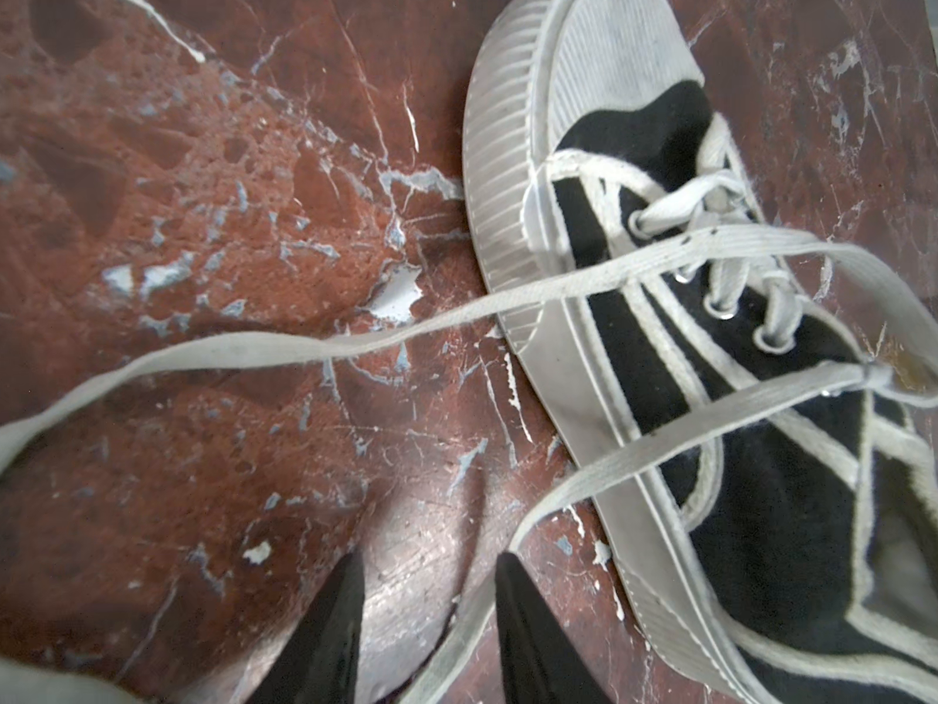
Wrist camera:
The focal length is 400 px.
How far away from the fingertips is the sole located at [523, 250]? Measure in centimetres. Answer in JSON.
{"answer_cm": 8.6}
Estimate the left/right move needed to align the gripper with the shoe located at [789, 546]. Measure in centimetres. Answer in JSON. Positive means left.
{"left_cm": -8.9}
